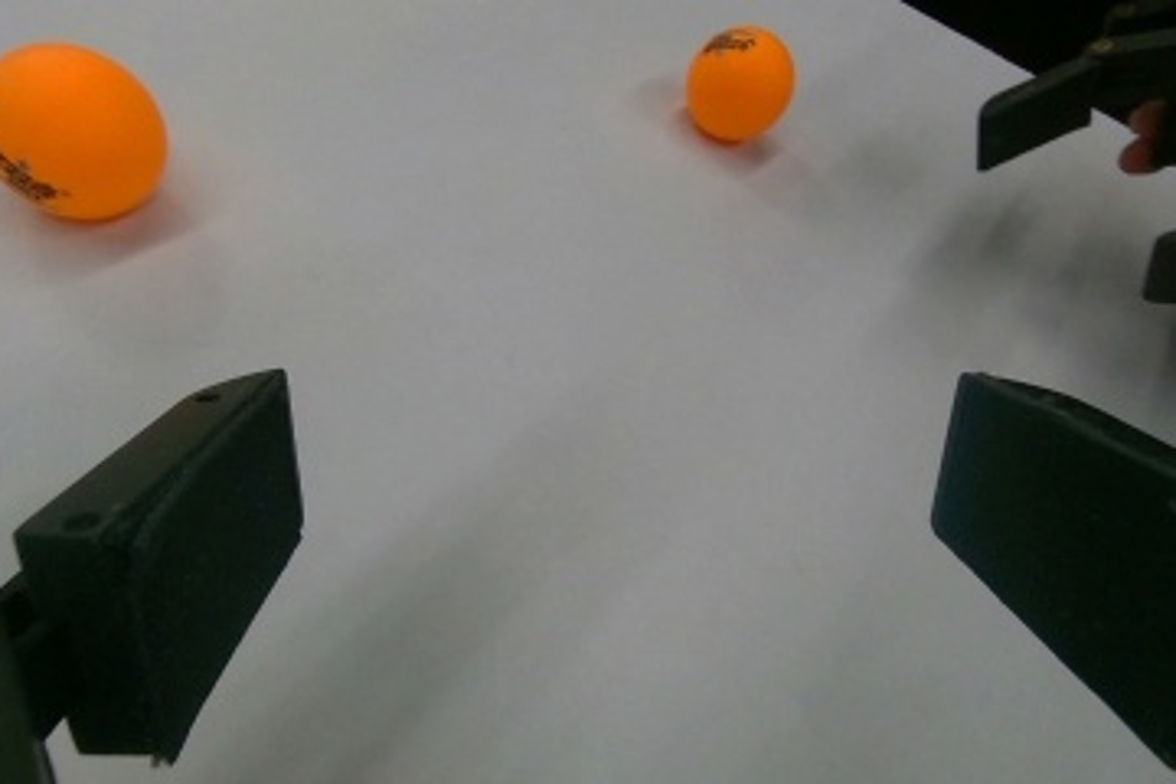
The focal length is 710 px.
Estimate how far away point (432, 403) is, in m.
0.178
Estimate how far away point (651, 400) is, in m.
0.197
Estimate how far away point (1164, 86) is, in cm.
22.3
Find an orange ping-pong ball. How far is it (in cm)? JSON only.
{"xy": [63, 115], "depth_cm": 15.8}
